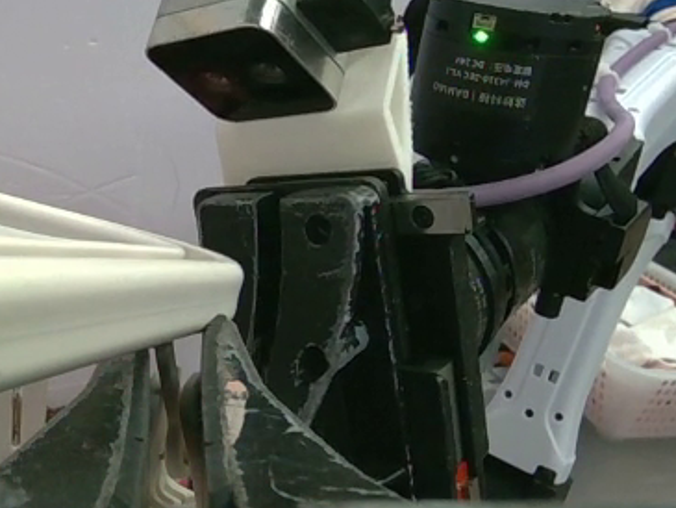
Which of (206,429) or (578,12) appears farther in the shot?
(578,12)

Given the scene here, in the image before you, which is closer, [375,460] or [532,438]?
[375,460]

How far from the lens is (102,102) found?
25.27 inches

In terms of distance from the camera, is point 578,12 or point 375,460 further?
point 578,12

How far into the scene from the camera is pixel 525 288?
0.292 m

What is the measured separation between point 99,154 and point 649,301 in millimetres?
664

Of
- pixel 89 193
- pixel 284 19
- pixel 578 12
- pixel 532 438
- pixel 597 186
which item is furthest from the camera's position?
pixel 89 193

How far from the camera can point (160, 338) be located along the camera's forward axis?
0.431 feet

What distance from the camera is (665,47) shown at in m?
0.477

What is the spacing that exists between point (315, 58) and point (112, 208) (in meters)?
0.516

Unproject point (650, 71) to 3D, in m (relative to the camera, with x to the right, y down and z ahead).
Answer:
(0.162, -0.097, 0.458)

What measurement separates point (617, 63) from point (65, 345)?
0.416 meters

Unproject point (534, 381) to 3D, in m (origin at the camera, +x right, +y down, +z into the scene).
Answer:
(0.128, 0.086, 0.577)

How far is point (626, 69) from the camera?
18.10 inches

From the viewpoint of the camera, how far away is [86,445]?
0.084 meters

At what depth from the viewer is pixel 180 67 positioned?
211mm

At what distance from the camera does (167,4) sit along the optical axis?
0.209 metres

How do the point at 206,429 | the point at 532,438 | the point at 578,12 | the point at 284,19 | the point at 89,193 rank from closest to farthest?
the point at 206,429 < the point at 284,19 < the point at 578,12 < the point at 532,438 < the point at 89,193

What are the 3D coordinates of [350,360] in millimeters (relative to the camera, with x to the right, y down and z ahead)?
(2, 28, 215)

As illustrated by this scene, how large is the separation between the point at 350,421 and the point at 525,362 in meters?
0.383

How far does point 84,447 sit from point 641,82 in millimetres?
424

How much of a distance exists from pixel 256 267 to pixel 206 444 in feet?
0.404

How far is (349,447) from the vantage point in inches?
8.78
